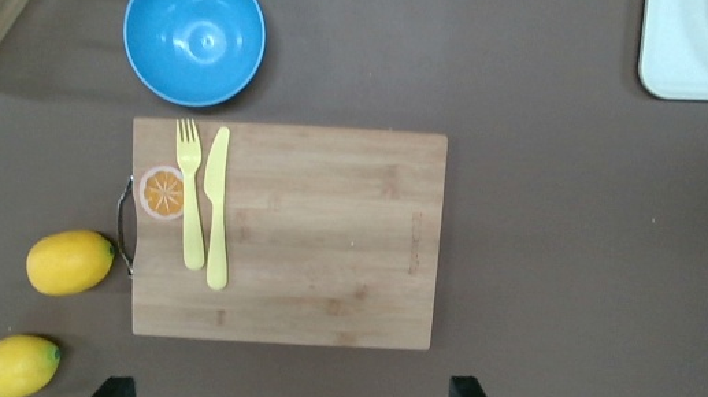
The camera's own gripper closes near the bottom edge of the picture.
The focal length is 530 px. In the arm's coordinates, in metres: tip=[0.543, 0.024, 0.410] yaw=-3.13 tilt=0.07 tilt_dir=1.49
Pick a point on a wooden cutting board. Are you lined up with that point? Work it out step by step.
Wooden cutting board: at (333, 210)
Where the gripper would land: (320, 188)
Gap right in the picture ≈ 0.013 m
Gap up in the picture ≈ -0.023 m
Picture right, in the arm's axes = (cos(yaw), sin(yaw)) = (cos(-3.13), sin(-3.13)) = (-1.000, -0.012)
Picture up, in the arm's axes = (-sin(yaw), cos(yaw)) = (0.012, -1.000)
Move = gap right × picture right + gap up × picture up = 0.013 × (-1.000, -0.012) + (-0.023) × (0.012, -1.000) = (-0.013, 0.023) m
Goal = tip + move = (0.543, 0.024) + (-0.013, 0.023) = (0.530, 0.047) m
Distance to move = √((-0.013)² + 0.023²) = 0.026 m
Lined up (within 0.02 m)? 0.026 ≥ 0.02, so no
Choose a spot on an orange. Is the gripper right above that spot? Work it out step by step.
Orange: at (160, 188)
Where the gripper would land: (320, 188)
Gap right in the picture ≈ -0.167 m
Gap up in the picture ≈ 0.005 m
Picture right, in the arm's axes = (cos(yaw), sin(yaw)) = (cos(-3.13), sin(-3.13)) = (-1.000, -0.012)
Picture up, in the arm's axes = (-sin(yaw), cos(yaw)) = (0.012, -1.000)
Move = gap right × picture right + gap up × picture up = -0.167 × (-1.000, -0.012) + 0.005 × (0.012, -1.000) = (0.167, -0.003) m
Goal = tip + move = (0.543, 0.024) + (0.167, -0.003) = (0.710, 0.021) m
Distance to move = √(0.167² + (-0.003)²) = 0.167 m
Lined up (within 0.02 m)? 0.167 ≥ 0.02, so no
